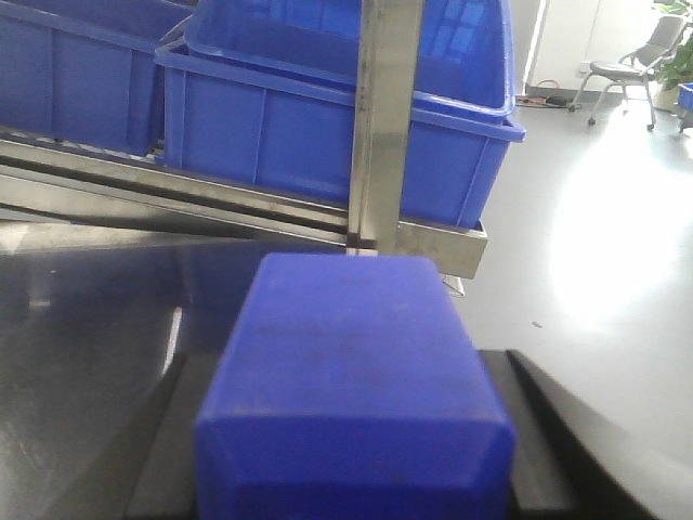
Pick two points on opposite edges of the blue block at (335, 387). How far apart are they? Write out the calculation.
True size ≈ 4.0 cm
Endpoints: (210, 387), (493, 387)
Size in the image = 493 - 210 = 283 px
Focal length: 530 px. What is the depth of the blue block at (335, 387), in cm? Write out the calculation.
Depth = focal length · true size / size in the image = 530 · 4.0 / 283 = 7.5 cm
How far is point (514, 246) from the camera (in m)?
2.272
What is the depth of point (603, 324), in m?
1.806
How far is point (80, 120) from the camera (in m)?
0.743
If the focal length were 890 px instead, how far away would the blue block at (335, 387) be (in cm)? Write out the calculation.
Depth = focal length · true size / size in the image = 890 · 4.0 / 283 = 12.6 cm
